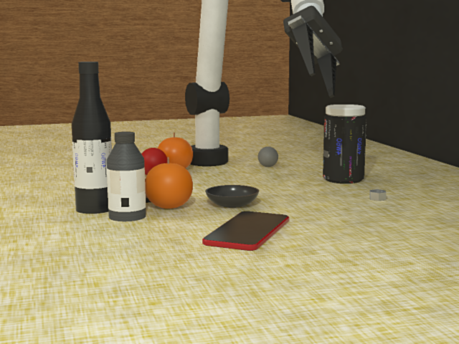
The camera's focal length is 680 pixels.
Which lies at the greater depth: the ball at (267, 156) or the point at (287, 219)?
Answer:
The ball at (267, 156) is further away.
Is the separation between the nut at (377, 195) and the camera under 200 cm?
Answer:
yep
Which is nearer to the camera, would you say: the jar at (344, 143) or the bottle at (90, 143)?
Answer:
The bottle, I think.
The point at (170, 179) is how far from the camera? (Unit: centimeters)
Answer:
I'd estimate 104.4 cm.
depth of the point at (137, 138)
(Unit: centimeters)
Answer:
179.9 cm or so.
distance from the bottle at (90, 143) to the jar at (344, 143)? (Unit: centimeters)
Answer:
I get 46.5 cm.
